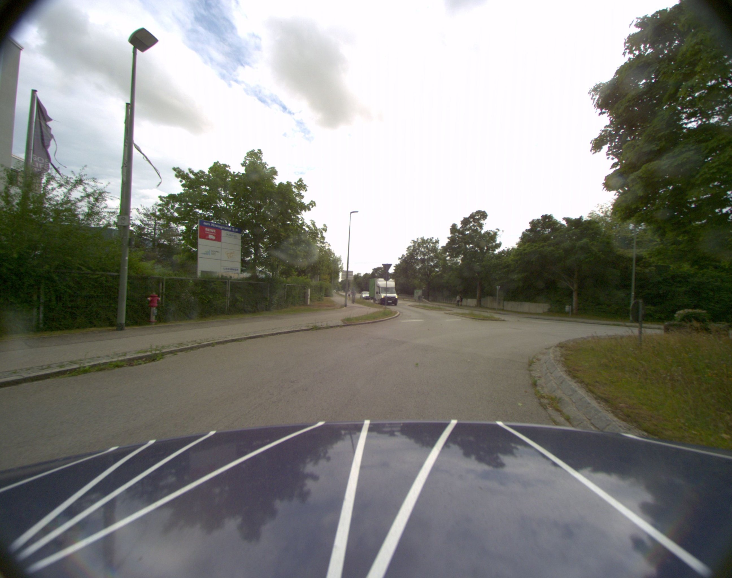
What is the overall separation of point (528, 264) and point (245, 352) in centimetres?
2730

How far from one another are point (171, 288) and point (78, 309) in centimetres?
266

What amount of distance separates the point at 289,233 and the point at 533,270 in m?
23.8

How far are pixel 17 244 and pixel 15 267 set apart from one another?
3.20ft

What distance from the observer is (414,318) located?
17.4m

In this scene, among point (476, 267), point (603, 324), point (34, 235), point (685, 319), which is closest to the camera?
point (34, 235)

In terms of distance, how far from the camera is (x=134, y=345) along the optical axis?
6467mm

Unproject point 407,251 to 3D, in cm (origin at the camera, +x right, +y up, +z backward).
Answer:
(828, 847, -5336)

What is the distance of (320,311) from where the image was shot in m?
17.6

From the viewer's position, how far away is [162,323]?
373 inches

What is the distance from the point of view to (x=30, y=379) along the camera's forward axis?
4.18m

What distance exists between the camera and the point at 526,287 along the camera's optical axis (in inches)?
1100

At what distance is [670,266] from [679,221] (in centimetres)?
274

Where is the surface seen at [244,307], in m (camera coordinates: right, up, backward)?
(-6.38, -0.79, -13.35)

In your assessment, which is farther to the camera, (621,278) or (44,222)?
(621,278)

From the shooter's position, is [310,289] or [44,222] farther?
[310,289]

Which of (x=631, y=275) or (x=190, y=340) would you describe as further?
(x=631, y=275)

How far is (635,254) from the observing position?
19284mm

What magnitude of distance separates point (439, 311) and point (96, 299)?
75.4 ft

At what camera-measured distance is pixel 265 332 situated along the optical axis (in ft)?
29.8

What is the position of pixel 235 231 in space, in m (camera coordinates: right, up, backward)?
(-6.83, 3.09, -13.26)

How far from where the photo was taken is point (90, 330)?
24.9 feet

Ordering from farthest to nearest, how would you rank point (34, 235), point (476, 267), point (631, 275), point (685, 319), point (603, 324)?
1. point (476, 267)
2. point (631, 275)
3. point (603, 324)
4. point (685, 319)
5. point (34, 235)
